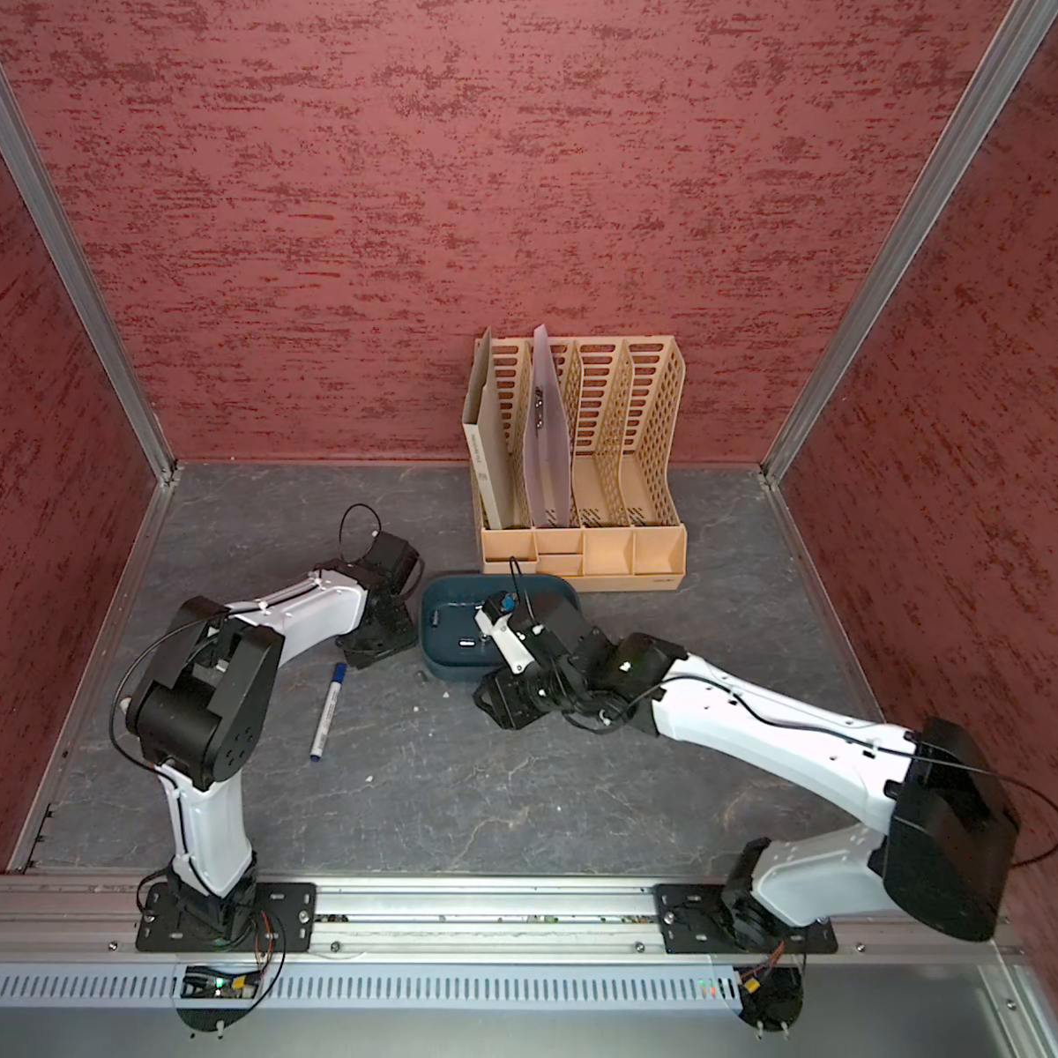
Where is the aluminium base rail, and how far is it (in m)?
(361, 925), 0.760 m
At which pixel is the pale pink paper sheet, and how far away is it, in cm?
(546, 476), 121.2 cm
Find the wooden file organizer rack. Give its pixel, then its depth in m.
(627, 532), 1.032 m
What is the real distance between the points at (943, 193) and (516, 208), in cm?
56.7
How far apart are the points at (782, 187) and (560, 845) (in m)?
0.923
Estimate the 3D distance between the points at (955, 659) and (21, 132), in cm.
137.4
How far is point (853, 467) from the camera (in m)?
1.039
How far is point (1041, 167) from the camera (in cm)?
72.1
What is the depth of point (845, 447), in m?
1.066
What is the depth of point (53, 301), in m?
0.928
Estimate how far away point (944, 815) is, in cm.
41.1
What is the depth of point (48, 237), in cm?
89.6
